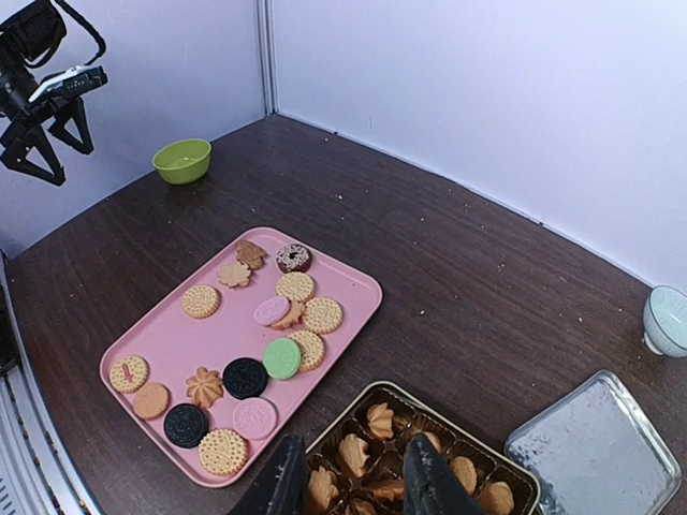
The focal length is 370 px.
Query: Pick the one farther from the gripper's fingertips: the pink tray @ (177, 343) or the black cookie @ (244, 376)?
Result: The pink tray
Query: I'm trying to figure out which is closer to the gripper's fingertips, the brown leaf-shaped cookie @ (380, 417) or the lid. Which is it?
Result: The brown leaf-shaped cookie
